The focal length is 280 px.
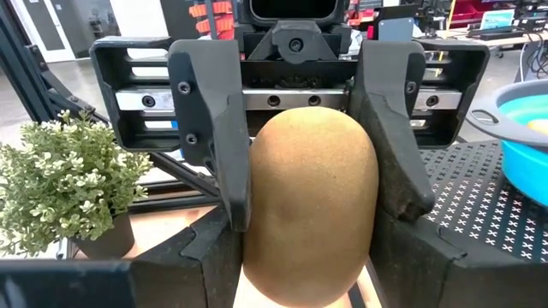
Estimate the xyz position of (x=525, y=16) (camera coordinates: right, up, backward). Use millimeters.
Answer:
(1894, 1054, -2077)

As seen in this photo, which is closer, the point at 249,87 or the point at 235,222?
the point at 235,222

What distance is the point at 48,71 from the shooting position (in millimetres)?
384

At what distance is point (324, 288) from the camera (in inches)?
3.44

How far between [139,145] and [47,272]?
125 mm

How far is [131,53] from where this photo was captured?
0.135m

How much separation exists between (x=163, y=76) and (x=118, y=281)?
0.405ft

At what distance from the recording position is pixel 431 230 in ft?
0.233

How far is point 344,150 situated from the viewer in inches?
3.27

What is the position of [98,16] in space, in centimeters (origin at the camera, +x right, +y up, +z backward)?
(-284.9, 224.6, -441.2)

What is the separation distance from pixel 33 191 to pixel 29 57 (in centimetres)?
19.2

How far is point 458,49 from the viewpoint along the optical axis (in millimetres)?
126

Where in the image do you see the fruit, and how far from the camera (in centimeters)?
(312, 197), 8.1 centimeters

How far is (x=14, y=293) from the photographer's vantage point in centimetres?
3.6

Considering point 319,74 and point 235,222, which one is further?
point 319,74

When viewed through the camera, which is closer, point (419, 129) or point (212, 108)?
point (212, 108)

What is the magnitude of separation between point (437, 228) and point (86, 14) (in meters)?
5.792

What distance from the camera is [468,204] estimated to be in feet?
0.855
